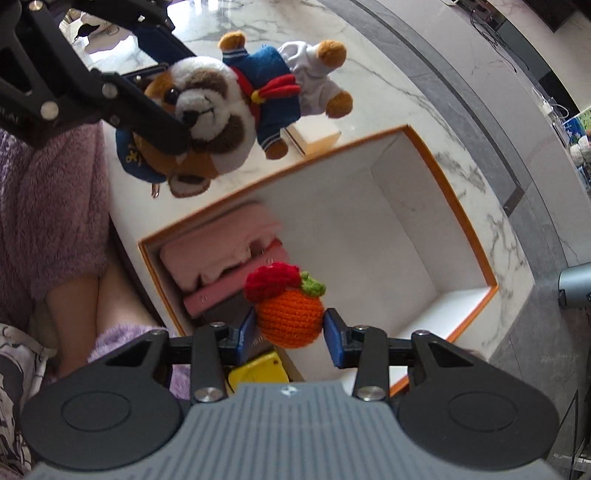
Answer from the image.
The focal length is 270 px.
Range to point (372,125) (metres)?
0.351 m.

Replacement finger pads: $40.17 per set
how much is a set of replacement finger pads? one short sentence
A set of replacement finger pads costs $40.17.

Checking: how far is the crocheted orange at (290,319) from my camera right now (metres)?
0.115 m.

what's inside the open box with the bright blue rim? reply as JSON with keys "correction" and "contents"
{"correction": "the box rim is orange-brown, not blue", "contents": "pink items and a yellow object"}

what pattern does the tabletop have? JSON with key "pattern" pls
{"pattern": "white marble look with grey veins"}

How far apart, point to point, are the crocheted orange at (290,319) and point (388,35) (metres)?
1.588 m.

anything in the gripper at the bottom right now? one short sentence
It's holding a crocheted orange ball with red and green on top.

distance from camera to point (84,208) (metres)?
0.257 m.

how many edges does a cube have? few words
12 edges

